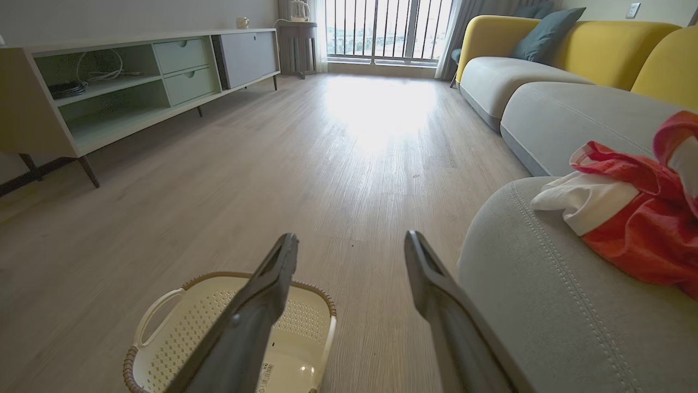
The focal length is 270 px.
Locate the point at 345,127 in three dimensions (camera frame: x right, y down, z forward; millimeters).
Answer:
(-16, -435, 1726)

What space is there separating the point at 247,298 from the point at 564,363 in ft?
1.048

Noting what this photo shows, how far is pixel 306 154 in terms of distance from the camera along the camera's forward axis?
1363mm

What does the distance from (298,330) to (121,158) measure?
4.594 feet

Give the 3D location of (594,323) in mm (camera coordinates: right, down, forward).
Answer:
(228, 118, 240)

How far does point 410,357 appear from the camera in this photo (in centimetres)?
53.8

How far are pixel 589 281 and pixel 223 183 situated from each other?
3.813 feet

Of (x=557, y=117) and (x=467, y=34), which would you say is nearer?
(x=557, y=117)

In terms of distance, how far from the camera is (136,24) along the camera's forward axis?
1.495 metres

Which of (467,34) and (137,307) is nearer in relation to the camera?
(137,307)

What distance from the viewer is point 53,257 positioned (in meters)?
0.758

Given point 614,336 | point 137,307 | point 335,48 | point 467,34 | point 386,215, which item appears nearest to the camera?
point 614,336

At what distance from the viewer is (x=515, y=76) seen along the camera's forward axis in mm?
1487

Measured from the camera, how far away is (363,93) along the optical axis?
255.6 centimetres

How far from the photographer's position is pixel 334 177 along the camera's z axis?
116.4 centimetres

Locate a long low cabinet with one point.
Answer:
(109, 93)

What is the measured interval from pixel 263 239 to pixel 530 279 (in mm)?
699

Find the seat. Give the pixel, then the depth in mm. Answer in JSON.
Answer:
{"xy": [523, 306], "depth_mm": 326}

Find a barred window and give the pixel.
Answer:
[387,29]

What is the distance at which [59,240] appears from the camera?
2.693ft
